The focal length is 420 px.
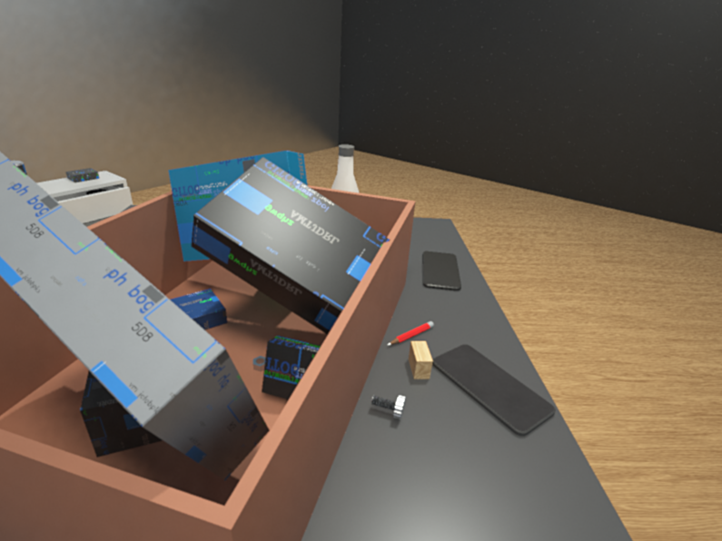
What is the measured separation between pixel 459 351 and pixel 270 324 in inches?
11.81

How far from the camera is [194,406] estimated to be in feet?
0.872

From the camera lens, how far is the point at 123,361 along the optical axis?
0.815 feet

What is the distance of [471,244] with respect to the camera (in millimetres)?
2683

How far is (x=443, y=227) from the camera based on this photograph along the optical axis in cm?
109.7

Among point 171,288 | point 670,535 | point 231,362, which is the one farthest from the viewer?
point 670,535

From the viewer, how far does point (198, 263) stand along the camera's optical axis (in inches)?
32.13

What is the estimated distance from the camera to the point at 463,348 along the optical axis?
64.7 cm

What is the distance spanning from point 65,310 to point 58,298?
0.012m

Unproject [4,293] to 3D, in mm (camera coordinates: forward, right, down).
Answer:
(474, -400, 26)

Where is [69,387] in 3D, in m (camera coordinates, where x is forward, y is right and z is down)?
(0.540, -0.372, 0.150)

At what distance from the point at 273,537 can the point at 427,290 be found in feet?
1.832

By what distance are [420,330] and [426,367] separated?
10.5cm

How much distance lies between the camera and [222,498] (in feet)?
1.384

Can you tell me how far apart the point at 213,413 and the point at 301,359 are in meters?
0.225

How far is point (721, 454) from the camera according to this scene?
1348 millimetres

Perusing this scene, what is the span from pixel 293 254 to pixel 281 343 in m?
0.112

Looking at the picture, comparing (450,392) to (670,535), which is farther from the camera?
(670,535)

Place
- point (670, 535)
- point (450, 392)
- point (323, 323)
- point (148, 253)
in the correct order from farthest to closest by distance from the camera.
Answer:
point (670, 535) → point (148, 253) → point (450, 392) → point (323, 323)

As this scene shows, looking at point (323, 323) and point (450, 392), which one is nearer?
point (323, 323)

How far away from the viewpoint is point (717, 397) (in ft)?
5.178

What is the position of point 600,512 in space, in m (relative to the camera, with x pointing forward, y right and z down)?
(0.434, 0.247, 0.249)

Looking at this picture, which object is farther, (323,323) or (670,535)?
(670,535)
